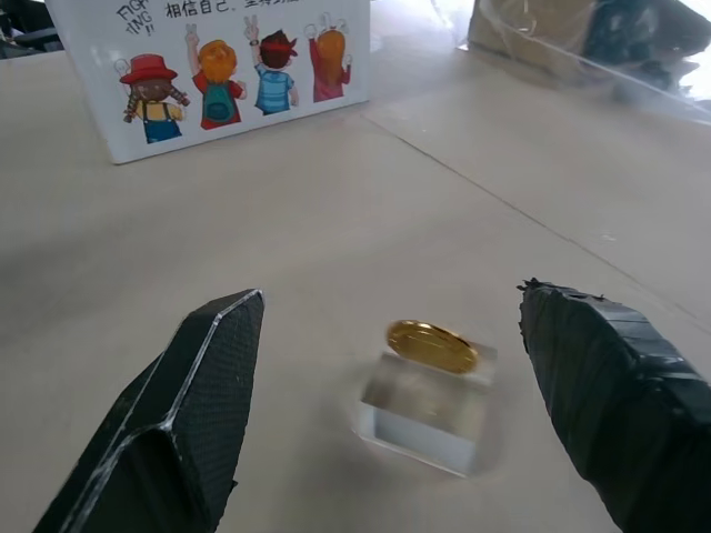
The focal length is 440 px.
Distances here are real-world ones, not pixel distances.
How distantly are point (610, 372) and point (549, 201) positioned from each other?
0.203 m

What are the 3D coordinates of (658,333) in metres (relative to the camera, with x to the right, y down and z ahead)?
(0.051, 0.011, 0.072)

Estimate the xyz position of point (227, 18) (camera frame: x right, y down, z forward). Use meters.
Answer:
(-0.073, -0.148, 0.259)

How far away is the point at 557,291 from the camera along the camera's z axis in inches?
3.44

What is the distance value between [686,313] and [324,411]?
161 mm

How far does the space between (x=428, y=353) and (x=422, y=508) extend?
1.86 inches

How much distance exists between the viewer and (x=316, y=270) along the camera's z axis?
0.667 feet

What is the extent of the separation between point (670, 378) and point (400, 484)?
9.1 centimetres

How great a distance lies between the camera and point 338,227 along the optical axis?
229 mm

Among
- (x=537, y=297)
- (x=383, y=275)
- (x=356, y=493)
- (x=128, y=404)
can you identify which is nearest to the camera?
(x=128, y=404)

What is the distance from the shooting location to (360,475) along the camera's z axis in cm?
13.3

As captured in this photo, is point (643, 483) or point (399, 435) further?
point (399, 435)

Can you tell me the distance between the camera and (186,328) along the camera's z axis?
0.248 ft

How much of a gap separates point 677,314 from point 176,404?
20.8cm

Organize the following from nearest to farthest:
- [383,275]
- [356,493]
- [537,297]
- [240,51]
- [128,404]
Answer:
[128,404] < [537,297] < [356,493] < [383,275] < [240,51]

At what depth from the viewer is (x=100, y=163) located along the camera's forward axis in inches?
10.98

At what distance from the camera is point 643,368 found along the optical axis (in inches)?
2.53

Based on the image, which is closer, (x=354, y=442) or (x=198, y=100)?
(x=354, y=442)

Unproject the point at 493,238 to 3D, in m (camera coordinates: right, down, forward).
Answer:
(0.074, -0.015, 0.225)

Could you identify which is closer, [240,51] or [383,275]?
[383,275]

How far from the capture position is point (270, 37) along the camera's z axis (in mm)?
276

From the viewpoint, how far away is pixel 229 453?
7.6cm

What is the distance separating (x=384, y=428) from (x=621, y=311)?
0.287 feet
